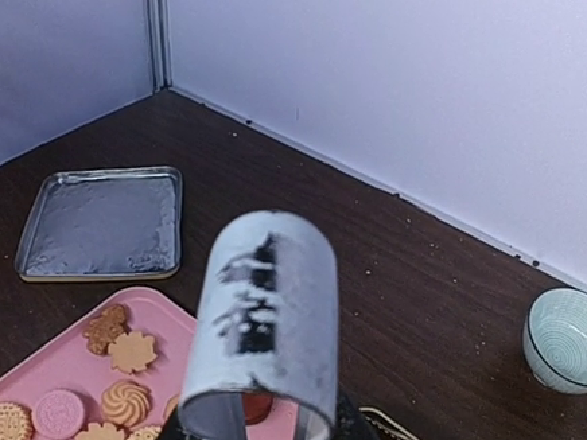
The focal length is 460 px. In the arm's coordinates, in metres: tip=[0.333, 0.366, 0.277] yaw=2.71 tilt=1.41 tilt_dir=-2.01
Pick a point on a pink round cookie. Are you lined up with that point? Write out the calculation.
Pink round cookie: at (59, 412)
Spot straight below the gripper: (266, 408)
Offset right in the image ≈ -0.157 m
Offset up in the image ≈ 0.101 m
Image right, in the arm's axes = (cos(yaw), sin(yaw)) = (cos(2.71), sin(2.71)) = (-0.908, 0.418)
Image up, in the arm's axes = (-sin(yaw), cos(yaw)) = (-0.418, -0.908)
Move = offset right × image right + offset up × image up = -0.157 × (-0.908, 0.418) + 0.101 × (-0.418, -0.908) = (0.100, -0.157) m
Goal = tip + move = (0.333, 0.366) + (0.100, -0.157) = (0.433, 0.209) m
Length of the move = √(0.100² + (-0.157)²) = 0.186 m
Lined up (within 0.02 m)? 0.186 ≥ 0.02, so no
